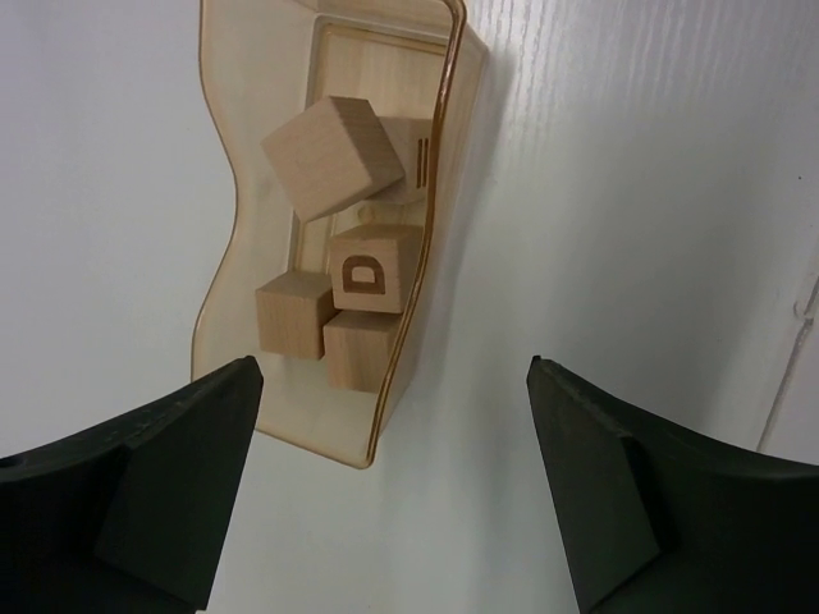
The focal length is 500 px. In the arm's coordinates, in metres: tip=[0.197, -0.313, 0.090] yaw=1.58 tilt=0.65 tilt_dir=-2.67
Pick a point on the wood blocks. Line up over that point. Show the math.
Wood blocks: at (362, 275)
Going straight down, the gripper lands at: (458, 296)
Gap right in the image ≈ -0.031 m
Gap up in the image ≈ 0.014 m
Image right, in the arm's axes = (cos(yaw), sin(yaw)) = (cos(1.58), sin(1.58)) = (-0.009, 1.000)
Image up, in the arm's axes = (-sin(yaw), cos(yaw)) = (-1.000, -0.009)
Move = gap right × image right + gap up × image up = -0.031 × (-0.009, 1.000) + 0.014 × (-1.000, -0.009) = (-0.014, -0.031) m
Target = tip + move = (0.197, -0.313) + (-0.014, -0.031) = (0.183, -0.344) m
Distance to move = √((-0.014)² + (-0.031)²) = 0.034 m
Lined up before moving (within 0.02 m)? 0.034 ≥ 0.02, so no
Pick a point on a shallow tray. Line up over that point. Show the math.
Shallow tray: at (257, 210)
Going straight down, the gripper lands at: (458, 296)
Gap right in the image ≈ -0.097 m
Gap up in the image ≈ 0.036 m
Image right, in the arm's axes = (cos(yaw), sin(yaw)) = (cos(1.58), sin(1.58)) = (-0.009, 1.000)
Image up, in the arm's axes = (-sin(yaw), cos(yaw)) = (-1.000, -0.009)
Move = gap right × image right + gap up × image up = -0.097 × (-0.009, 1.000) + 0.036 × (-1.000, -0.009) = (-0.035, -0.097) m
Target = tip + move = (0.197, -0.313) + (-0.035, -0.097) = (0.162, -0.410) m
Distance to move = √((-0.035)² + (-0.097)²) = 0.103 m
Lined up before moving (within 0.02 m)? 0.103 ≥ 0.02, so no
